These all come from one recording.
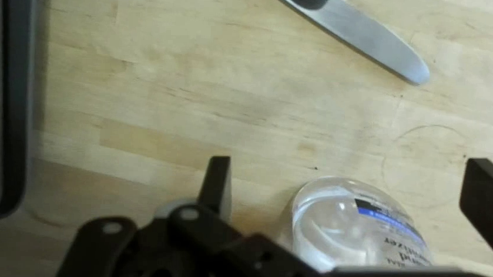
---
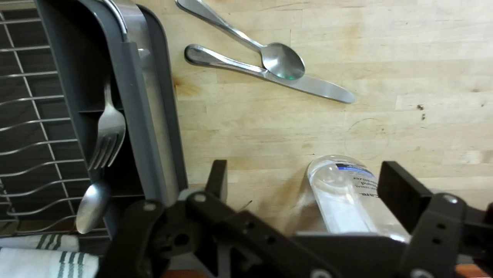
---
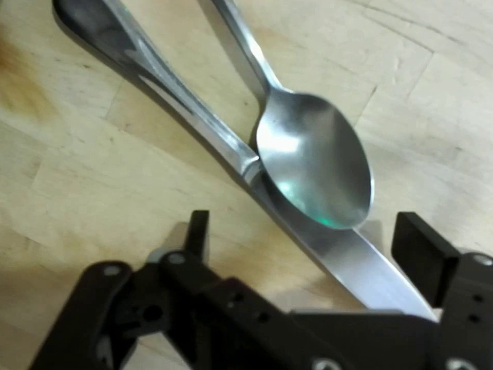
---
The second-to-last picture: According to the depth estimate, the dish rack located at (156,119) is 332 millimeters from the camera.
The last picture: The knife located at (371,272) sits 179 millimeters from the camera.
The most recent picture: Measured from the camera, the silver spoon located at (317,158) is 168 millimeters away.
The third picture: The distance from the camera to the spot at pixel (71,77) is 172 millimeters.
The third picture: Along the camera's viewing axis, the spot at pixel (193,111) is 171 millimeters out.
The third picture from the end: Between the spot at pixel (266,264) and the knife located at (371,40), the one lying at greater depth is the knife located at (371,40).
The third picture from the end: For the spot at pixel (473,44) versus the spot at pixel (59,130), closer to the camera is the spot at pixel (473,44).
